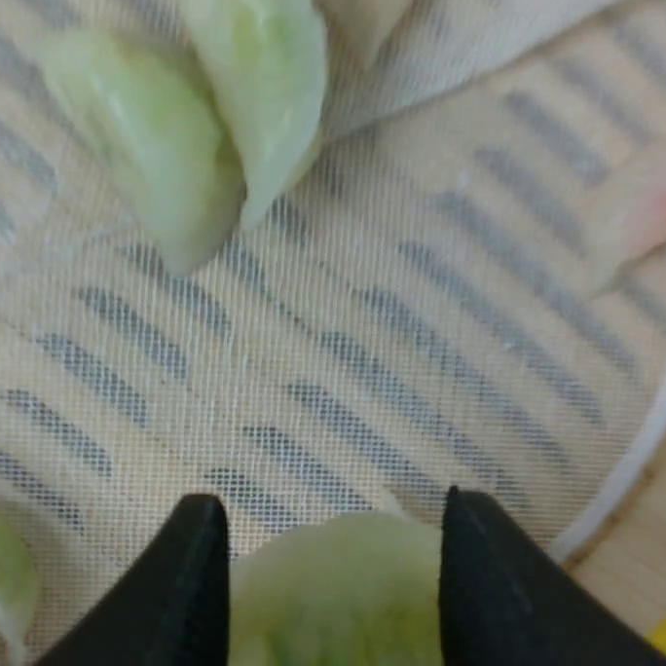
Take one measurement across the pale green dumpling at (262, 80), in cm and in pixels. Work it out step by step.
True span ≈ 2.2 cm
Endpoints: (216, 94), (326, 63)
Span in pixels = √((326 − 216)² + (94 − 63)²) = 114 px
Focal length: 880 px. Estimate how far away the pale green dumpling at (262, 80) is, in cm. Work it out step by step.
Distance from the camera = focal length × true span ÷ span in pixels = 880 × 2.2 ÷ 114 = 17.0 cm
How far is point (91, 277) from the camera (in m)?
0.184
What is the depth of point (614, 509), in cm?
20.5
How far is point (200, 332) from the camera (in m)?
0.188
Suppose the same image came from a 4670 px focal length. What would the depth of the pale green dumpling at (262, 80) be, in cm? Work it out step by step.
Distance from the camera = focal length × true span ÷ span in pixels = 4670 × 2.2 ÷ 114 = 90.1 cm
